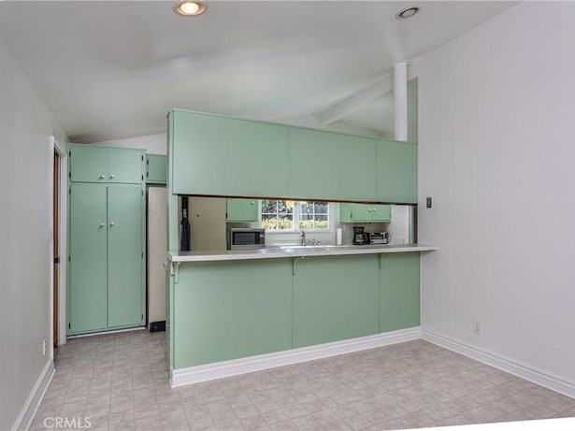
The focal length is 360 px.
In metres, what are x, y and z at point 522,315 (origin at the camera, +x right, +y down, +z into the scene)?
(1.92, 0.82, 2.93)

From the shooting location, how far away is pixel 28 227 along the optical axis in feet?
7.74

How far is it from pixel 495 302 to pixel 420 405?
1284mm

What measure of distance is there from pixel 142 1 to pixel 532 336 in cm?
354

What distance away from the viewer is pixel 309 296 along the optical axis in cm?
331

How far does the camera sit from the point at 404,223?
4.17 meters

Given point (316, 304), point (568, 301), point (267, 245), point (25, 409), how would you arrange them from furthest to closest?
point (267, 245)
point (316, 304)
point (568, 301)
point (25, 409)

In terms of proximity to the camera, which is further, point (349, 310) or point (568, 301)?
point (349, 310)

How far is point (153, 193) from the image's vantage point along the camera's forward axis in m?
4.16

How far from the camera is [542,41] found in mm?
2771

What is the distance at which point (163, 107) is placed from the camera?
370 cm

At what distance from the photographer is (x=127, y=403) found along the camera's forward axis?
2.47m

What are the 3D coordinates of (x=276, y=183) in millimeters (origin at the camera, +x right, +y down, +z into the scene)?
(-102, -287, 3212)

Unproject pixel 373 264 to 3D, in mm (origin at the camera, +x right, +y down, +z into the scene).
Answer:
(886, 502, 3670)

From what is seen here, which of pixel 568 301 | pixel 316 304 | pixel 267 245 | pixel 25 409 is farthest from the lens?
pixel 267 245

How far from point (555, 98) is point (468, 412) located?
235cm

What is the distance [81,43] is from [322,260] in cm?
246

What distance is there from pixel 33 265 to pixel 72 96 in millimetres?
1367

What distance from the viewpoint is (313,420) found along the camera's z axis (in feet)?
7.42

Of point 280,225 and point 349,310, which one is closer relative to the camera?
point 349,310

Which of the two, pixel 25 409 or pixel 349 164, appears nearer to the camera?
pixel 25 409

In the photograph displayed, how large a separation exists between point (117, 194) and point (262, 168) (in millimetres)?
1974

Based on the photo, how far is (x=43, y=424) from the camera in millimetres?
2206
